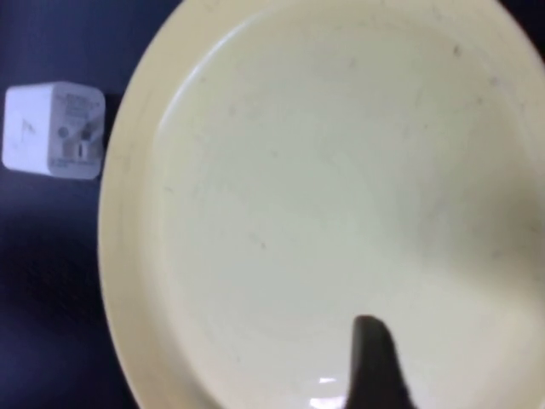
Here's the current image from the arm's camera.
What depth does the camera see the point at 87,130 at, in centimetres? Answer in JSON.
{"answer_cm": 26.3}

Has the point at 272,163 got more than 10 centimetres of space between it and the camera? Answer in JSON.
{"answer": true}

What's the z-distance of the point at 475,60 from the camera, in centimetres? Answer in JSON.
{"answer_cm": 15.2}

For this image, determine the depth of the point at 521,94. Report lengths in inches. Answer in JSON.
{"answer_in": 5.6}

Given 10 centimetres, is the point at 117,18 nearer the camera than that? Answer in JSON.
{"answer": false}

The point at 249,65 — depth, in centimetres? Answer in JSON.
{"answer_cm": 20.6}

